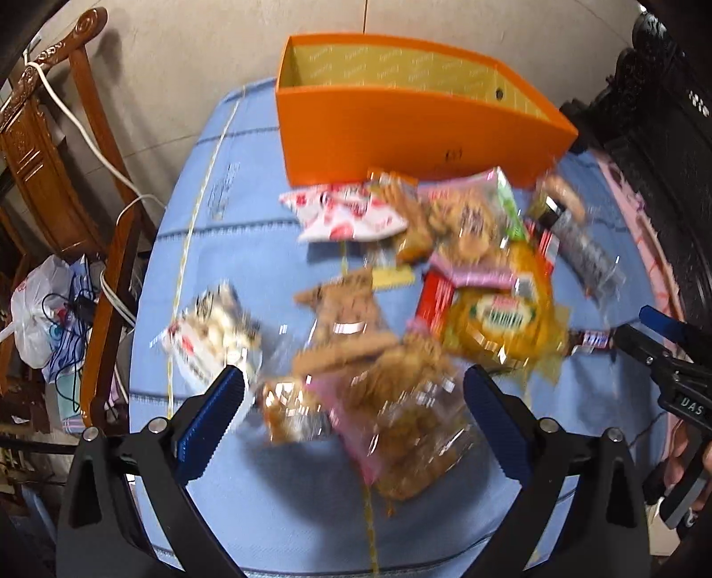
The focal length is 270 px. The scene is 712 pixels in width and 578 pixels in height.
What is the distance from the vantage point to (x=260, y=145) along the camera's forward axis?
297 mm

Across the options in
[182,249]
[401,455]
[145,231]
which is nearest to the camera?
[401,455]

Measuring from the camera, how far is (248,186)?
269 millimetres

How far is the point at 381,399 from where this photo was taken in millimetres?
150

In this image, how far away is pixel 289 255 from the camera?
239 mm

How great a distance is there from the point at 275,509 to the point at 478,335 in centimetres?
20.4

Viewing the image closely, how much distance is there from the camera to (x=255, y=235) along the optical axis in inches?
9.65

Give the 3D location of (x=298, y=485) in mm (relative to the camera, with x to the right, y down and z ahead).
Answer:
(-41, 145, 167)

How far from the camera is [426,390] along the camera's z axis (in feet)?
0.511

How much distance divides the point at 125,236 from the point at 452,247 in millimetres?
499

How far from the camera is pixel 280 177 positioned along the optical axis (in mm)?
275

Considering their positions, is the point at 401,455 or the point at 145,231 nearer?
the point at 401,455

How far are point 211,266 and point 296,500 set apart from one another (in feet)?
0.707

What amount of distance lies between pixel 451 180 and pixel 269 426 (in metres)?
0.299

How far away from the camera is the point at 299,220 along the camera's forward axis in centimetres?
24.9

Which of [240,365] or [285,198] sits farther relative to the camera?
[285,198]

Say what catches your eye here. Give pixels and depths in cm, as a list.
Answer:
- orange box [400,129]: 21.0 cm
- blue-clothed tabletop [249,248]: 24.0 cm

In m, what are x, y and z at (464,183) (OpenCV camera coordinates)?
(0.101, -0.100, 0.220)
